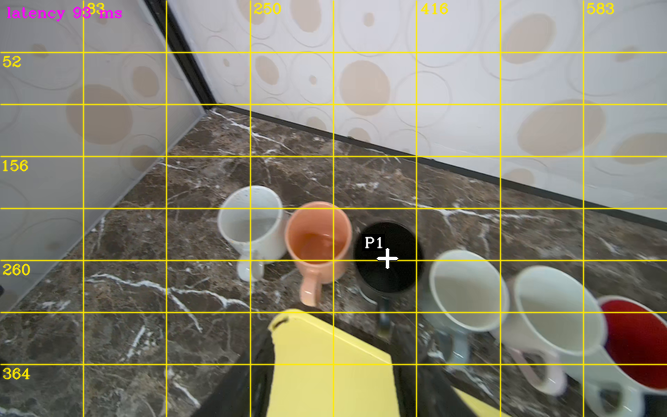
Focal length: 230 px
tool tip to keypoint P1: 11.2 inches
